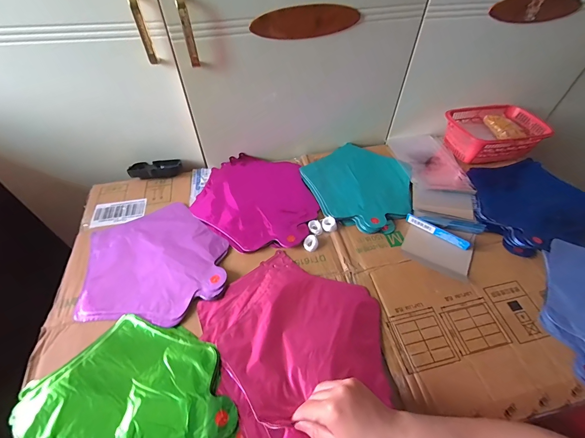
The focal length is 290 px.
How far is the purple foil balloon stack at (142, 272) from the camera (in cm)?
50.1
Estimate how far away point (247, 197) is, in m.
0.590
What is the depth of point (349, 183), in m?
0.623
